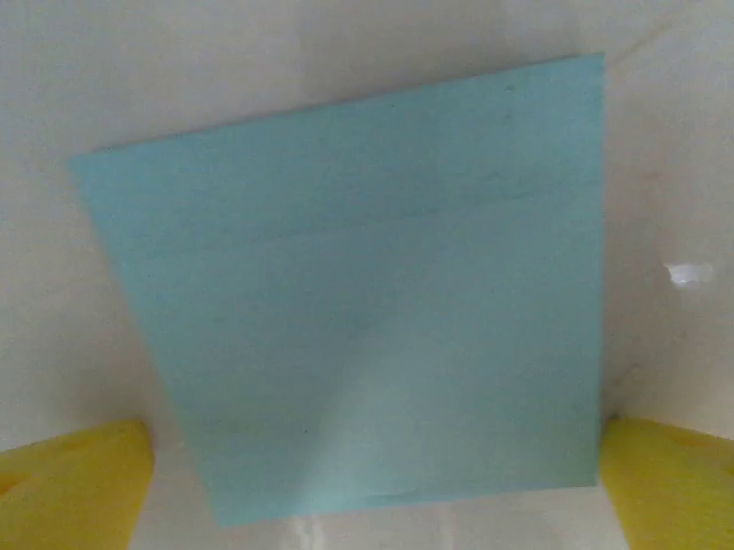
From where this photo was taken, how far away is point (63, 219)? Answer: approx. 3.0 inches
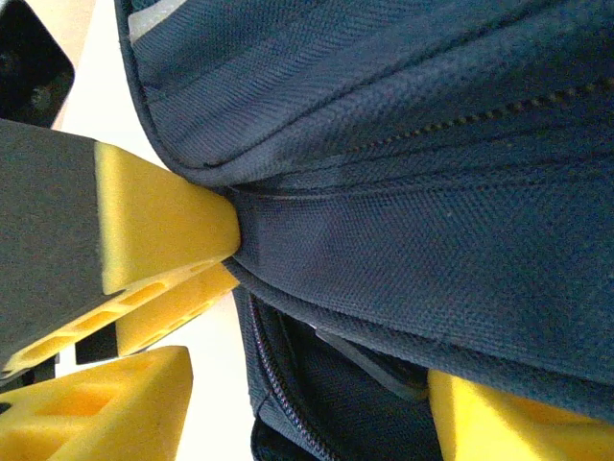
From where this photo was taken, how far away is point (35, 244)? Answer: approx. 3.1 inches
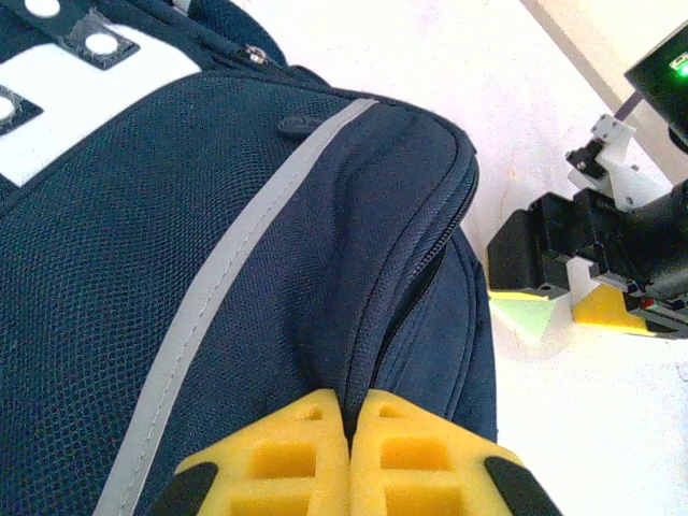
From where this photo was taken, how far away is point (645, 42)? Answer: approx. 18.7 inches
